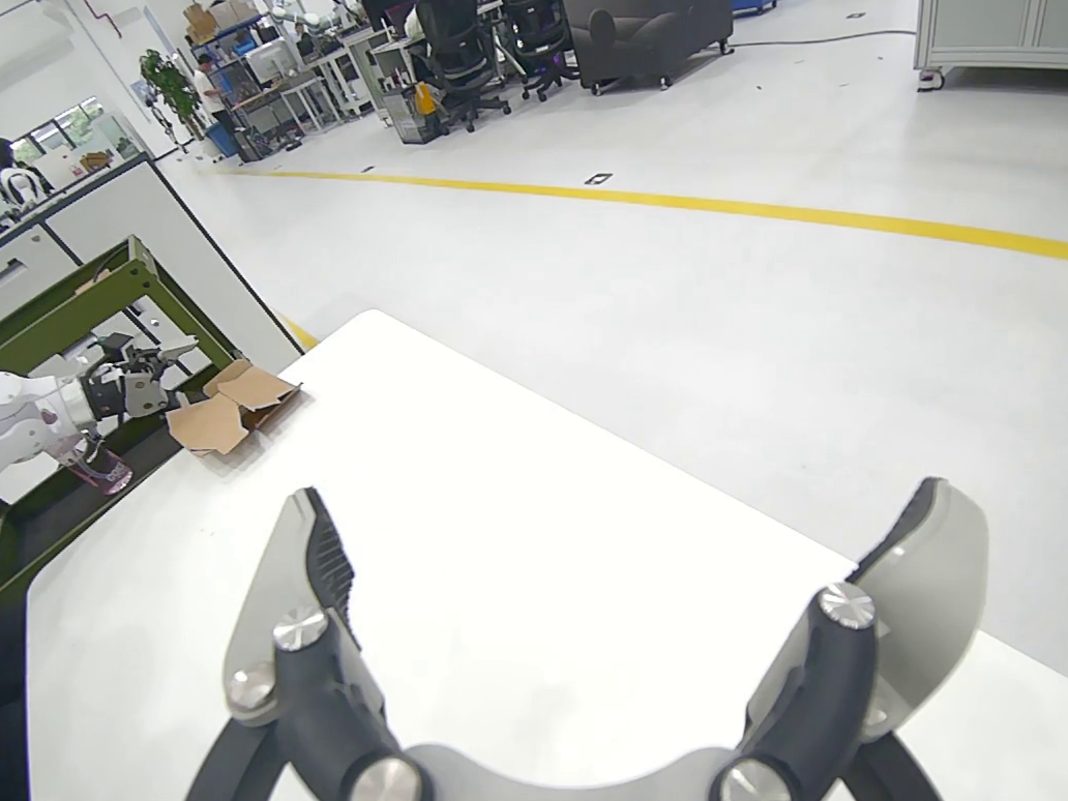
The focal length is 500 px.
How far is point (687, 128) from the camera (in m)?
2.612
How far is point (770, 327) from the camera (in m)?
1.430
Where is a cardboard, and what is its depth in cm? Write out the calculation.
Location: (244, 396)
Endpoints: (182, 445), (271, 375)
Apparent size = √((271 - 182)² + (445 - 375)²) = 113 px
True size ≈ 13.2 cm
Distance = focal length · true size / apparent size = 500 · 13.2 / 113 = 58.4 cm
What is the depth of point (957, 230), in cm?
152.5
